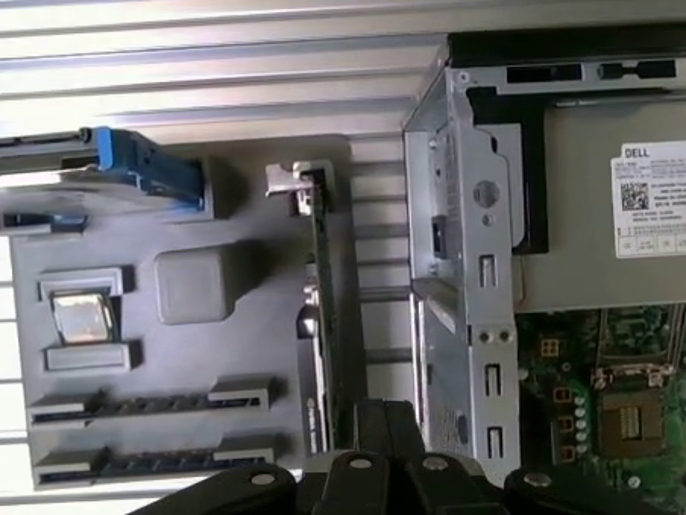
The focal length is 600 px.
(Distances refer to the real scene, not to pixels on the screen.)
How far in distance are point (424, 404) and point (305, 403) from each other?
7.4 cm

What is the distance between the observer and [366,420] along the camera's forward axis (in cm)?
14.7

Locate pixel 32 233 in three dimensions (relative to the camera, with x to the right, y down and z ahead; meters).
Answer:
(-0.175, -0.014, 0.335)

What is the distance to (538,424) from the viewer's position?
231mm

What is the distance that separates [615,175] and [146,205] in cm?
24.0

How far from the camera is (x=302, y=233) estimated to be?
37.1 cm

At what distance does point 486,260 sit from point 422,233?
161 millimetres

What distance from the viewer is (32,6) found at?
37.3cm

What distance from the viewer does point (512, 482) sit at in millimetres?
109

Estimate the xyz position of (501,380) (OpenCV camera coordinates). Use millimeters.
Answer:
(55, 43, 210)

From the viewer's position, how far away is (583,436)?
1.195 ft

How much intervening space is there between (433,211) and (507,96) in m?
0.15

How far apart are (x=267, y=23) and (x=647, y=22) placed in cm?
23.8

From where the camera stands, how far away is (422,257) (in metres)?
0.37

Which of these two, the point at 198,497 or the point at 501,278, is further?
the point at 501,278

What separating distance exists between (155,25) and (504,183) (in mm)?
270

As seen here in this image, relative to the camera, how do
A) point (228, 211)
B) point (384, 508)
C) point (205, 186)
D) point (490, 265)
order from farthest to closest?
point (228, 211), point (205, 186), point (490, 265), point (384, 508)

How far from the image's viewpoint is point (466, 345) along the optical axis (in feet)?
0.70

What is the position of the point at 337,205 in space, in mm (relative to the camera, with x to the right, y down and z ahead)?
(-3, -32, 372)

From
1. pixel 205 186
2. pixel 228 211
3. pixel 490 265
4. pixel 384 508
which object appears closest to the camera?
pixel 384 508

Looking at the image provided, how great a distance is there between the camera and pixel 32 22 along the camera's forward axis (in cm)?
37.3

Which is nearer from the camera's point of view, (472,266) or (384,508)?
(384,508)
